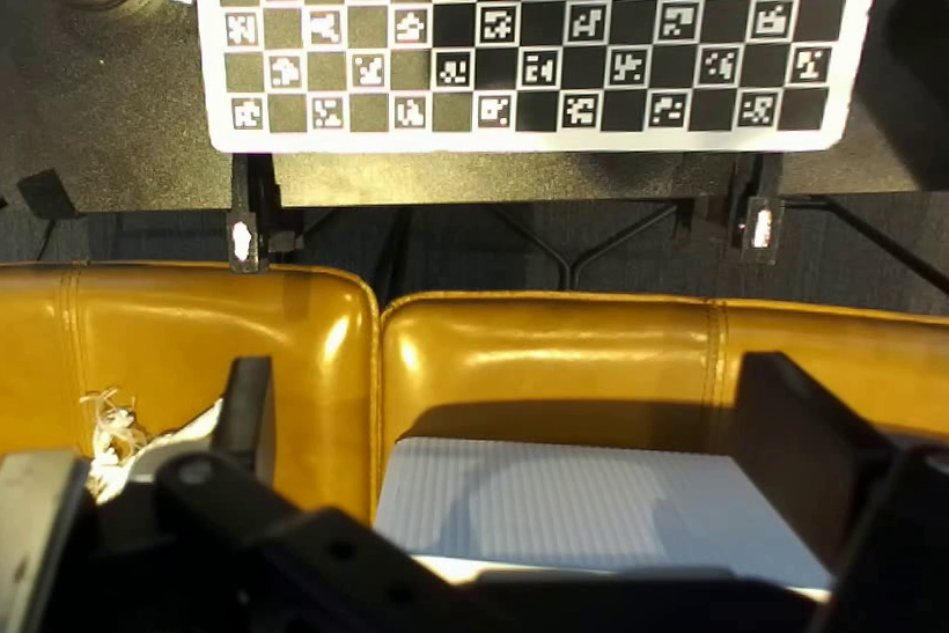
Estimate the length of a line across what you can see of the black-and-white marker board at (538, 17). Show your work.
Actual size ≈ 29.5 cm
Edges: (197, 17), (868, 17)
Apparent size = 868 − 197 = 671 px
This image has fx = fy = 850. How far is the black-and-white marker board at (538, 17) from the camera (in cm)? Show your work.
Depth = focal length × actual size / apparent size = 850 × 29.5 / 671 = 37.4 cm
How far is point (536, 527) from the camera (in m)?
0.46
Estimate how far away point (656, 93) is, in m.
0.38
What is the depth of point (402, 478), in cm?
51.8
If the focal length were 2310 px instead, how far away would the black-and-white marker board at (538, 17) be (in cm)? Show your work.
Depth = focal length × actual size / apparent size = 2310 × 29.5 / 671 = 101.6 cm
